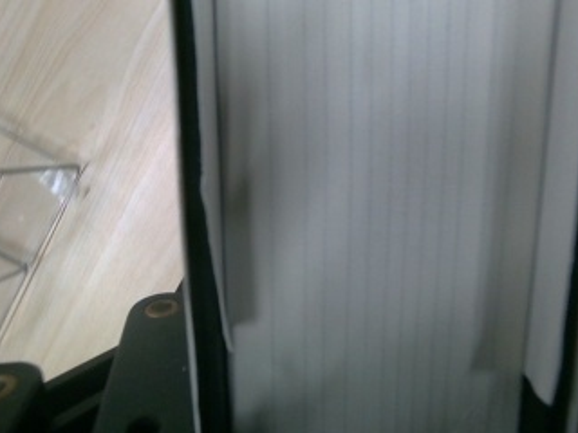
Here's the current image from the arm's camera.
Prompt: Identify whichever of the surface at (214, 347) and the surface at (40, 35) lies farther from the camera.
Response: The surface at (40, 35)

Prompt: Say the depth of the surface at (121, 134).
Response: 25.9 centimetres

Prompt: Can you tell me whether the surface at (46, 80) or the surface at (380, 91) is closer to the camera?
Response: The surface at (380, 91)

